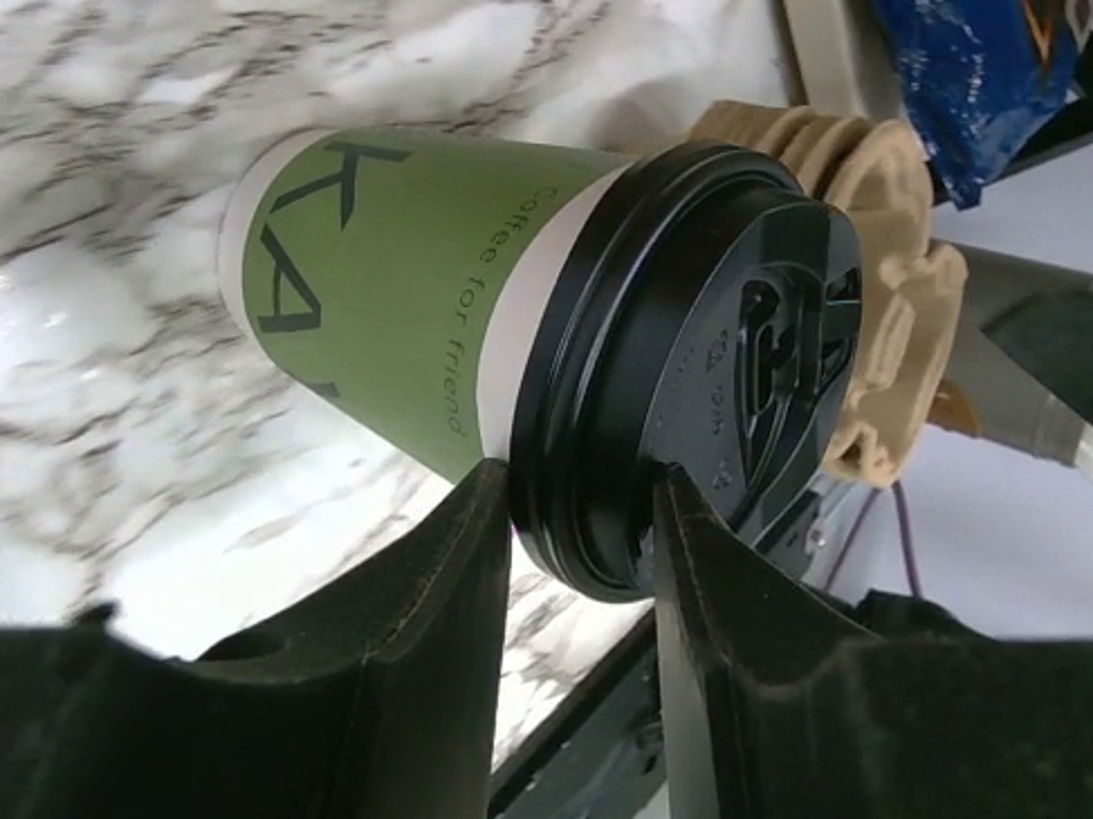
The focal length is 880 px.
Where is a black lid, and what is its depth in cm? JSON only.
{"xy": [694, 346], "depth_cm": 13.6}
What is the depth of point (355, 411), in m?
0.181
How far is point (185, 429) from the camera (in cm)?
20.8
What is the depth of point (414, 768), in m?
0.078
